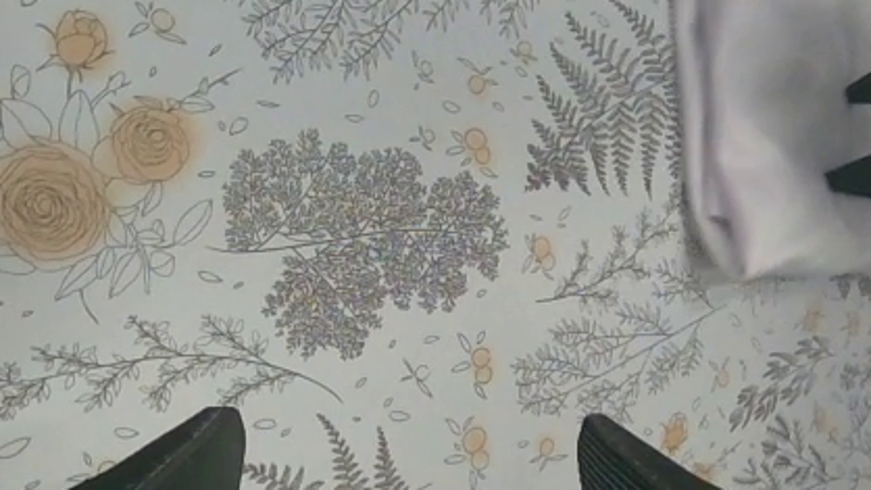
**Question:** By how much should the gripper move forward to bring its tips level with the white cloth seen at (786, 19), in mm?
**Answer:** 359 mm

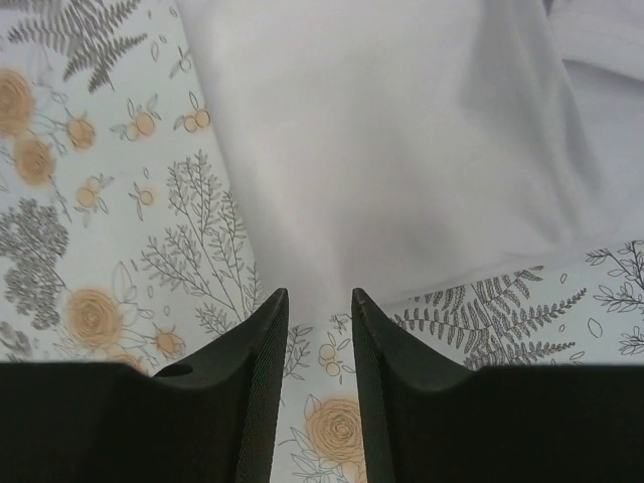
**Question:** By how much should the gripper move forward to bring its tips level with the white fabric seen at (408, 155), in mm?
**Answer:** 86 mm

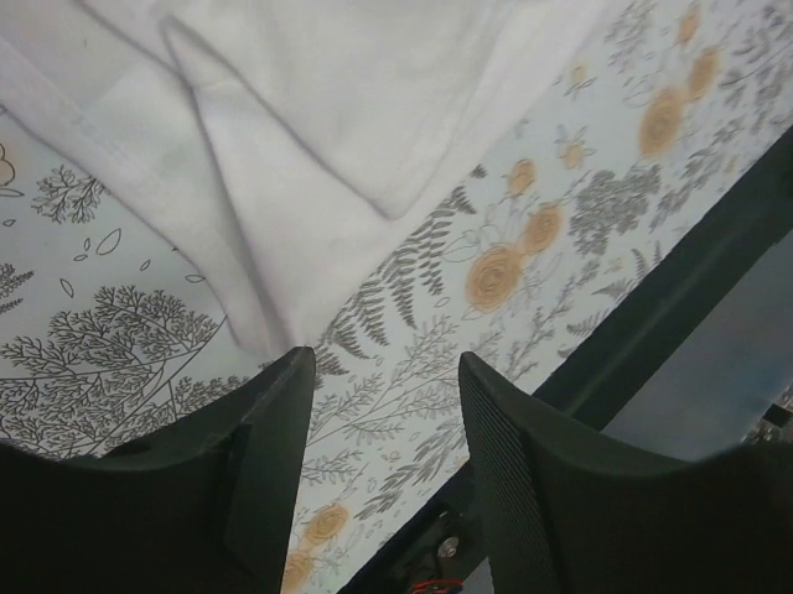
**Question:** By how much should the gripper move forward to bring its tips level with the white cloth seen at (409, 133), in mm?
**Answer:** 107 mm

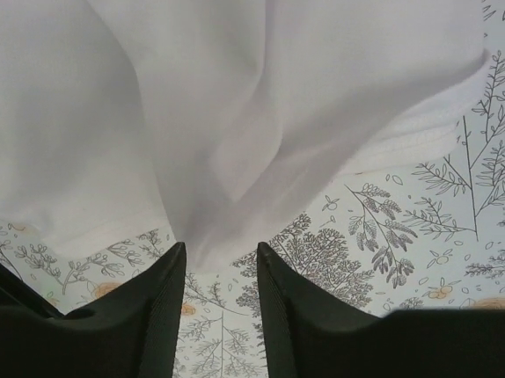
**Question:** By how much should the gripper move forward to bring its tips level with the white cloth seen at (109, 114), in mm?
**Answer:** 70 mm

